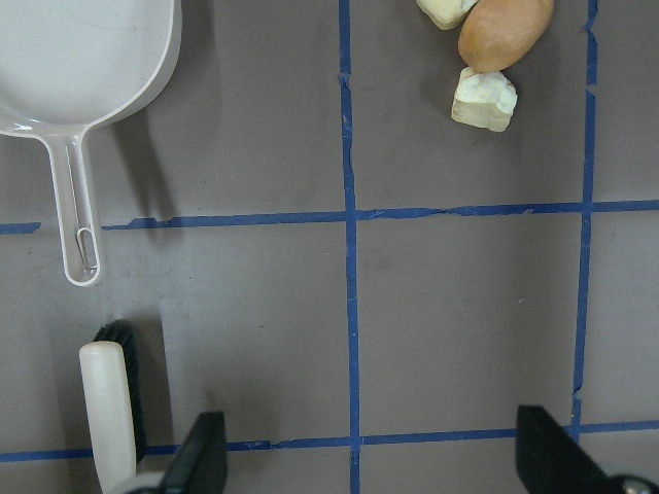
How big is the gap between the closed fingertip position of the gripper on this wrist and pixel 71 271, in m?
0.317

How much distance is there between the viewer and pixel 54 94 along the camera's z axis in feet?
1.463

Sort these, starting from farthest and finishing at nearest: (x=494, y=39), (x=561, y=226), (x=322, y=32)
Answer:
(x=561, y=226), (x=322, y=32), (x=494, y=39)

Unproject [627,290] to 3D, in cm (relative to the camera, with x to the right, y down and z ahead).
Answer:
(30.5, 4.5, 49.2)

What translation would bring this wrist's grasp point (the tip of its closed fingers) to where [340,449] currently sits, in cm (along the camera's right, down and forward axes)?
(-0.3, 15.7, 34.8)

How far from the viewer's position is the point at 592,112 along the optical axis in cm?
46.4

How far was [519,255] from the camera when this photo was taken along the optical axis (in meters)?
0.483

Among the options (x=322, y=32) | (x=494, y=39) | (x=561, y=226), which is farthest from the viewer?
(x=561, y=226)

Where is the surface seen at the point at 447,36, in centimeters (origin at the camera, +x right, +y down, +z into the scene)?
(10.9, -19.8, 44.9)

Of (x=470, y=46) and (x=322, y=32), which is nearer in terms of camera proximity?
(x=470, y=46)

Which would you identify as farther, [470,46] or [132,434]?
[132,434]

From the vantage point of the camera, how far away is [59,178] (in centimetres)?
38.9

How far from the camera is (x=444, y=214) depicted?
47.5cm

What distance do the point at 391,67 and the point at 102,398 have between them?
1.332ft

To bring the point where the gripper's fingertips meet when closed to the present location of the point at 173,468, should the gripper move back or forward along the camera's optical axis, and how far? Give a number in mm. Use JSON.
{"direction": "back", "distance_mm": 47}

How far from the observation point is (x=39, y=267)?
1.543ft

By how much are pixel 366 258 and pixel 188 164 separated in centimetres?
19.5

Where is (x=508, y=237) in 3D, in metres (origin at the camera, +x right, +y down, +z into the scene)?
(0.177, -0.010, 0.480)

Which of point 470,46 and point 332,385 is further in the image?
point 332,385

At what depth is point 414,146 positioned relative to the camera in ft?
1.521

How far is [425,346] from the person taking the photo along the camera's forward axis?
1.621 feet

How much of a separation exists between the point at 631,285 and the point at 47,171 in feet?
1.943

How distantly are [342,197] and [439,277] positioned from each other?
5.01 inches

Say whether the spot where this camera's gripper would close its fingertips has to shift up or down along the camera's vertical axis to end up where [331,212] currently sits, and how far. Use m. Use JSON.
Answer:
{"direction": "up", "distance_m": 0.092}

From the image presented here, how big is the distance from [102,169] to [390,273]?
29.8 cm

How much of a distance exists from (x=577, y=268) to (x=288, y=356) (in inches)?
12.10

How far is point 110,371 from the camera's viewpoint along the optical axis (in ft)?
1.413
